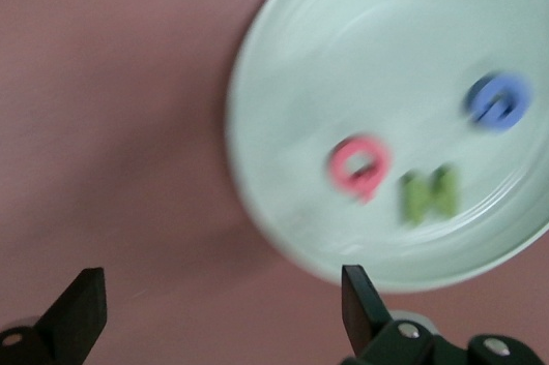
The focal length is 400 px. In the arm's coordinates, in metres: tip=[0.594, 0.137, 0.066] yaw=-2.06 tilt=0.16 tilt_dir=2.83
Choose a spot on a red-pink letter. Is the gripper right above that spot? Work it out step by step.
Red-pink letter: at (360, 166)
Where the gripper would land: (226, 198)
Error right in the image ≈ 0.076 m
Error up in the image ≈ 0.018 m
Image right, in the arm's axes = (cos(yaw), sin(yaw)) = (cos(-2.06), sin(-2.06)) = (-0.470, -0.883)
Image up, in the arm's axes = (-sin(yaw), cos(yaw)) = (0.883, -0.470)
Move = error right × image right + error up × image up = 0.076 × (-0.470, -0.883) + 0.018 × (0.883, -0.470) = (-0.020, -0.076) m
Goal = tip + move = (0.594, 0.137) + (-0.020, -0.076) = (0.574, 0.061) m
Distance to move = √((-0.020)² + (-0.076)²) = 0.079 m
Lined up (within 0.02 m)? 0.079 ≥ 0.02, so no
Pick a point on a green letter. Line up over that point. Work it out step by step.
Green letter: at (429, 193)
Where the gripper would land: (226, 198)
Error right in the image ≈ 0.118 m
Error up in the image ≈ 0.000 m
Image right, in the arm's axes = (cos(yaw), sin(yaw)) = (cos(-2.06), sin(-2.06)) = (-0.470, -0.883)
Image up, in the arm's axes = (-sin(yaw), cos(yaw)) = (0.883, -0.470)
Move = error right × image right + error up × image up = 0.118 × (-0.470, -0.883) + 0.000 × (0.883, -0.470) = (-0.055, -0.104) m
Goal = tip + move = (0.594, 0.137) + (-0.055, -0.104) = (0.539, 0.033) m
Distance to move = √((-0.055)² + (-0.104)²) = 0.118 m
Lined up already (within 0.02 m)? 0.118 ≥ 0.02, so no
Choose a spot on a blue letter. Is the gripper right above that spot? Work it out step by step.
Blue letter: at (496, 99)
Where the gripper would land: (226, 198)
Error right in the image ≈ 0.148 m
Error up in the image ≈ 0.055 m
Image right, in the arm's axes = (cos(yaw), sin(yaw)) = (cos(-2.06), sin(-2.06)) = (-0.470, -0.883)
Image up, in the arm's axes = (-sin(yaw), cos(yaw)) = (0.883, -0.470)
Move = error right × image right + error up × image up = 0.148 × (-0.470, -0.883) + 0.055 × (0.883, -0.470) = (-0.021, -0.157) m
Goal = tip + move = (0.594, 0.137) + (-0.021, -0.157) = (0.573, -0.020) m
Distance to move = √((-0.021)² + (-0.157)²) = 0.158 m
Lined up (within 0.02 m)? 0.158 ≥ 0.02, so no
